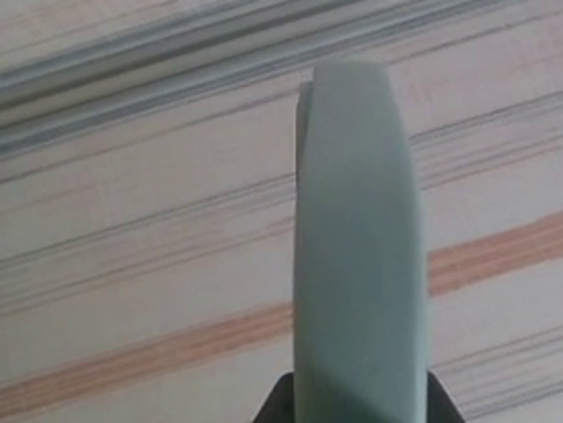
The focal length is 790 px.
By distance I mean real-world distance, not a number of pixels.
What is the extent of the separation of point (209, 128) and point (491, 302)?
0.29 meters

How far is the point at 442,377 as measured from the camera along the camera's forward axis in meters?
0.66

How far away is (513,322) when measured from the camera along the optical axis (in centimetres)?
65.5

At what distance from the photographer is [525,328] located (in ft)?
2.14

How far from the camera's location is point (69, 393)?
2.308ft

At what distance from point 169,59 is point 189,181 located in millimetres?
112

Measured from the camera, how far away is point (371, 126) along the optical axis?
3.28 inches

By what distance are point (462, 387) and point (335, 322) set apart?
609 mm

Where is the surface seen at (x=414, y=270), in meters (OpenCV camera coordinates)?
(0.013, 0.006, 0.076)

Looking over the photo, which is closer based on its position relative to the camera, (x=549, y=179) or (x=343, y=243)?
(x=343, y=243)

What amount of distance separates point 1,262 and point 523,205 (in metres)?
0.47

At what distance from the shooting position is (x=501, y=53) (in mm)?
695

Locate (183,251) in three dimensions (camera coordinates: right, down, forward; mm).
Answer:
(-85, 34, 710)

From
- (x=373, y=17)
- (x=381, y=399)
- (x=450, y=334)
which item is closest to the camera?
(x=381, y=399)

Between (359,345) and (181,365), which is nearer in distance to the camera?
(359,345)

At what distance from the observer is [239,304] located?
694 mm

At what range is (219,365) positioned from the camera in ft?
2.25
